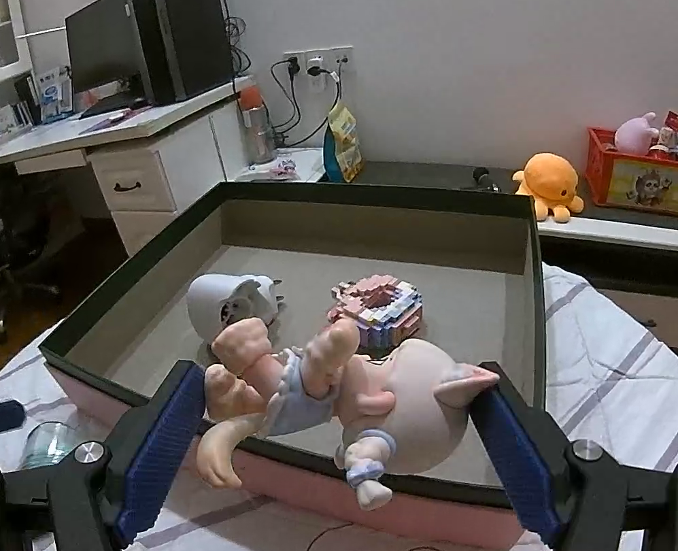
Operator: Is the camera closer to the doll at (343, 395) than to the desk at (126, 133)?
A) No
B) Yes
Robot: B)
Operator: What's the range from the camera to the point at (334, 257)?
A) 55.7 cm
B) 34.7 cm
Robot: B)
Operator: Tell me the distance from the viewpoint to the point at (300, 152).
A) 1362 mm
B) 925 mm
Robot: A)
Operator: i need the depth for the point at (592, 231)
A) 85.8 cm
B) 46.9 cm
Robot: A)
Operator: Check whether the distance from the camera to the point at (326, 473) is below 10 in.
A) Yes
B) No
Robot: A)
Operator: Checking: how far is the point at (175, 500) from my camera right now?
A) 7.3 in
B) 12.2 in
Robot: A)
